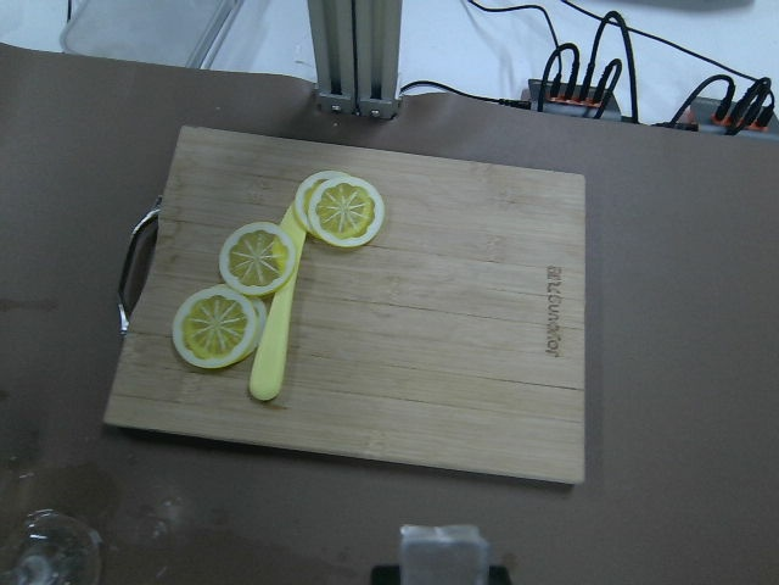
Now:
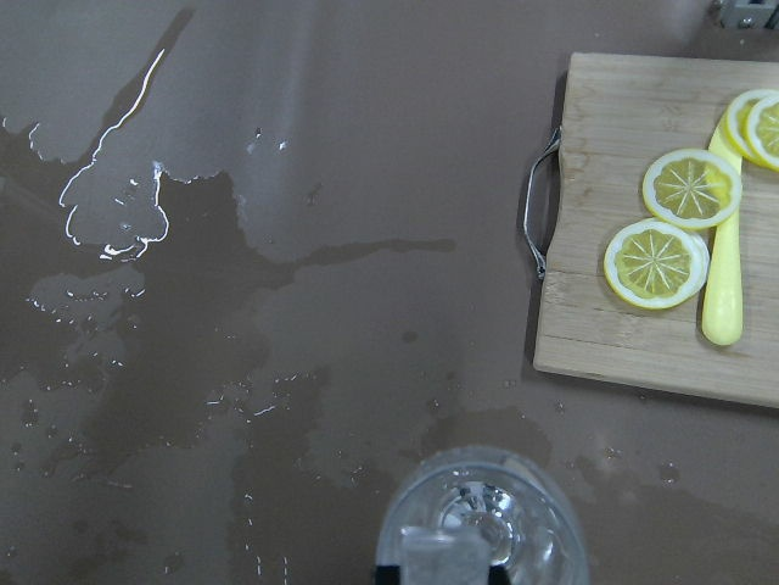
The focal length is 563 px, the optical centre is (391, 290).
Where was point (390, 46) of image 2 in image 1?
[24, 106]
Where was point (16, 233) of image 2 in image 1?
out of view
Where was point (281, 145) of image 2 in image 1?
out of view
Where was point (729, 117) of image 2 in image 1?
[298, 195]
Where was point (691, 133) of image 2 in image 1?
[272, 207]
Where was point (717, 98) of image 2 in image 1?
[300, 176]
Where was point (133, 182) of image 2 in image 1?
out of view
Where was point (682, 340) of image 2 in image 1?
[234, 396]
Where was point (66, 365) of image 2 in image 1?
out of view
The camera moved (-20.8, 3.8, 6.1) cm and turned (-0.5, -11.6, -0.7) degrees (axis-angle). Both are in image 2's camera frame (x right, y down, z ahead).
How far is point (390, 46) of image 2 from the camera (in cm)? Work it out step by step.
In image 1: (24, 106)
Lens distortion: small
With the camera's turn undone = (24, 106) rotated by (0.5, 11.6, 0.7) degrees = (170, 116)
Shift in x = 170 - 390 = -220 px
Pixels from centre = 170 - 391 = -221 px
Depth = (focal length * move right - pixels from centre * move ahead) / shift = (563 * (-20.8) - (-221) * 6.1) / (-220) = (-11710.4 - (-1348.1)) / (-220) = -10362.3 / (-220) = 47.1 cm
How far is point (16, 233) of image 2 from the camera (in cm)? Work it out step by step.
In image 1: out of view, so can't triangulate
Depth by eye: about 47.2 cm
